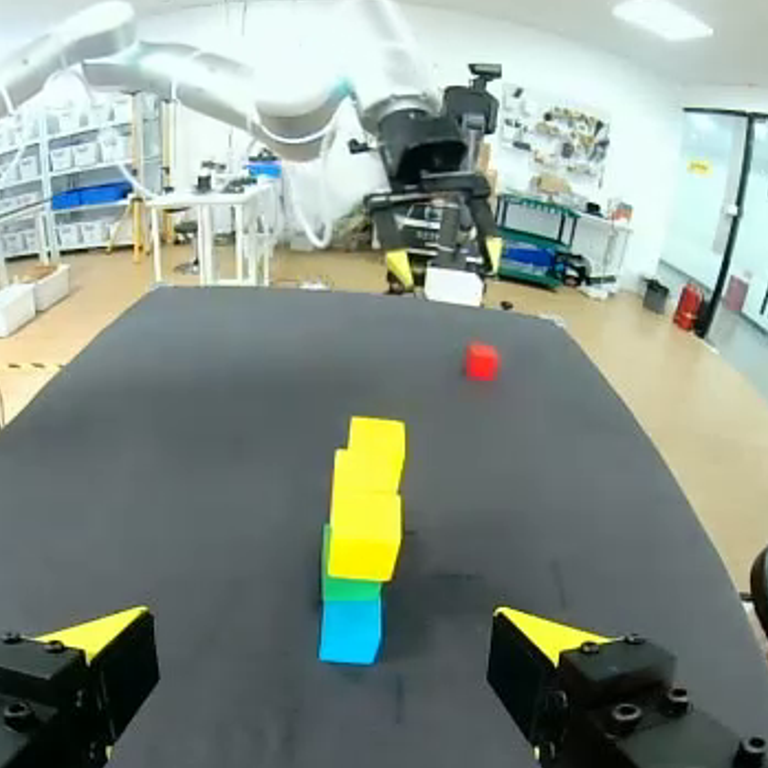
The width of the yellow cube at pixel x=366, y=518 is 3.1 cm.
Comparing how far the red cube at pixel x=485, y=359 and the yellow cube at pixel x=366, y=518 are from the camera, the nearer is the yellow cube.
